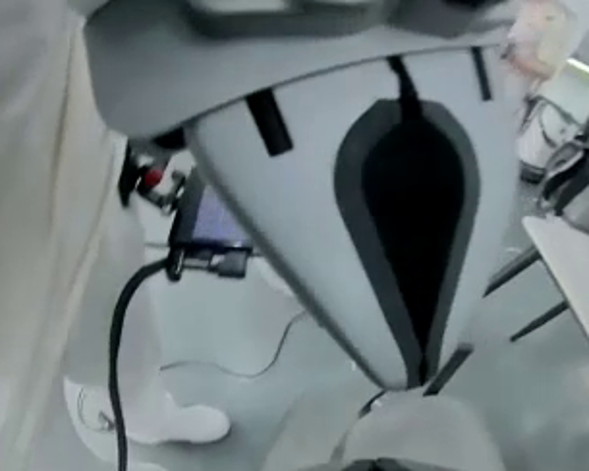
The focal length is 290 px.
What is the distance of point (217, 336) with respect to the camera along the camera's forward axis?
3.605ft

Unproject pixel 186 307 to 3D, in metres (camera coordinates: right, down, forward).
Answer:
(-0.449, 0.276, 1.185)

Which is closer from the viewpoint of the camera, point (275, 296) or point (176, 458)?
point (176, 458)

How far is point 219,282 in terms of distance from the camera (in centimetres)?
129.4

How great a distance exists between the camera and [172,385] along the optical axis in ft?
3.085

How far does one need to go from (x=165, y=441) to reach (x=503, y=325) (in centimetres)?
172.9

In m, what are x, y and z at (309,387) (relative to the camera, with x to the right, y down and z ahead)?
(0.035, 0.543, 0.968)

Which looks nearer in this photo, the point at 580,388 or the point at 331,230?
the point at 331,230

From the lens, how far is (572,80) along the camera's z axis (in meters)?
4.399

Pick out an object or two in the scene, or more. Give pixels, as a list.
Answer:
- chair (412, 439)

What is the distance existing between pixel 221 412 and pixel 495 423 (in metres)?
1.158

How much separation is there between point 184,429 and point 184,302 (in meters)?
0.540

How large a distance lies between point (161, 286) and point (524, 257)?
4.487 feet

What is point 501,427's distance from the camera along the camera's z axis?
87.2 centimetres

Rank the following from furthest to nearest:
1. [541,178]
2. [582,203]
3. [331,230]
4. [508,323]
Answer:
[541,178]
[582,203]
[508,323]
[331,230]

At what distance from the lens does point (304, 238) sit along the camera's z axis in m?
0.103

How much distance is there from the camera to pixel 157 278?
1274 mm

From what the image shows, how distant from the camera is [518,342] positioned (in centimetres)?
123.2
